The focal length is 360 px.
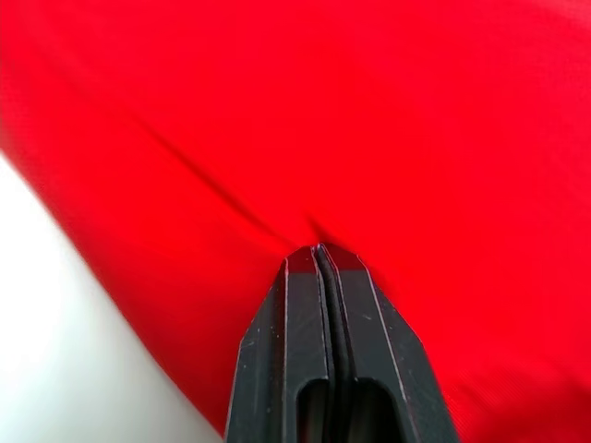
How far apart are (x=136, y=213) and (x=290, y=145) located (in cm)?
5.0

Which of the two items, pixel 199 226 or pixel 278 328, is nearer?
pixel 278 328

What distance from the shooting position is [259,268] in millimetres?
97

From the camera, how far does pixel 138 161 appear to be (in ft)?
0.367

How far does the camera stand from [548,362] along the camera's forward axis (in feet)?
0.264

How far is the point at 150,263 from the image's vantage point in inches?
3.92

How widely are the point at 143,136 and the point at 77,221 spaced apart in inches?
1.30

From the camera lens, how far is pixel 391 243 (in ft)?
0.319

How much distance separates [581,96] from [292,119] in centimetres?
9.2

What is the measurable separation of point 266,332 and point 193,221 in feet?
0.168

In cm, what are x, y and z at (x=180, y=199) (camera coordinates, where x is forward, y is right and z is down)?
(10.6, -3.4, -0.6)

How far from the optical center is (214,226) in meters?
0.102

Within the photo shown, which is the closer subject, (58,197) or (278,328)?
(278,328)

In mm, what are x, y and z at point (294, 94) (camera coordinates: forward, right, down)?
(116, 0, -40)

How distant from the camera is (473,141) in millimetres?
108

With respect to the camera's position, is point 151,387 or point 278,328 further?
point 151,387

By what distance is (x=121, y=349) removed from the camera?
0.102m

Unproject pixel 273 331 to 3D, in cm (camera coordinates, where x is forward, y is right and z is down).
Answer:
(6.2, -0.4, 2.0)

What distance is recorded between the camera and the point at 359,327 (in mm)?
63

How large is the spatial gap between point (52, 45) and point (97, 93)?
0.027 meters
